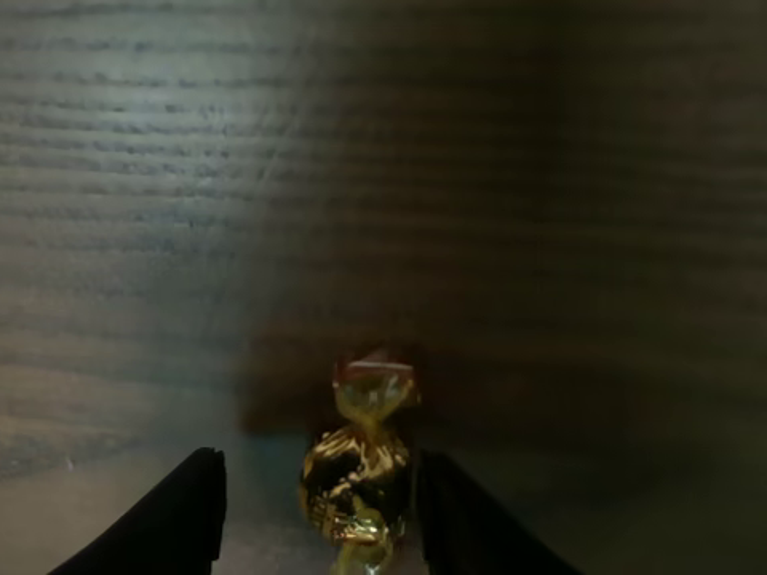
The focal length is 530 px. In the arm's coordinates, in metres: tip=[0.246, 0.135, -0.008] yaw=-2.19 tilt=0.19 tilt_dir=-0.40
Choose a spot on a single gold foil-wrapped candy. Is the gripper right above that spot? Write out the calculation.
Single gold foil-wrapped candy: pixel (360, 470)
Where the gripper would land: (329, 453)
Offset right in the image ≈ 0.006 m
Offset up in the image ≈ 0.004 m
Image right, in the arm's axes = (cos(yaw), sin(yaw)) = (cos(-2.19), sin(-2.19)) = (-0.580, -0.814)
Image up, in the arm's axes = (-sin(yaw), cos(yaw)) = (0.814, -0.580)
Move = offset right × image right + offset up × image up = 0.006 × (-0.580, -0.814) + 0.004 × (0.814, -0.580) = (0.000, -0.007) m
Target = tip + move = (0.246, 0.135) + (0.000, -0.007) = (0.246, 0.128) m
Distance to move = √(0.000² + (-0.007)²) = 0.007 m
Lined up (within 0.02 m)? 0.007 < 0.02, so yes
